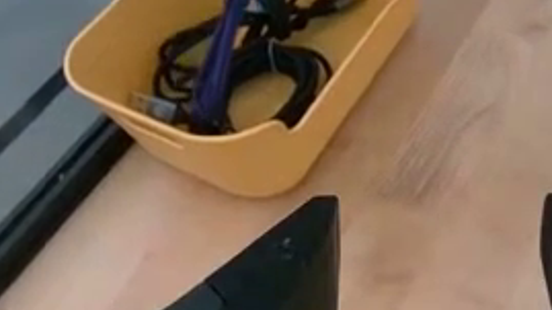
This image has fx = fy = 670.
**Let me know the depth of the spot at pixel (477,109). In mm, please.**
383

**From where this photo was taken, how far away is the spot at pixel (419,255) in mm?**
342

**If you measured straight from the spot at pixel (487,101) to the spot at pixel (419,255) with a ruler, what would you get in mm?**
108

**How much distance separates the camera from the spot at pixel (163,216) in mm?**
405

**Straight-line distance, the spot at pixel (83,276) to the spot at pixel (163,216) in mm?**
53

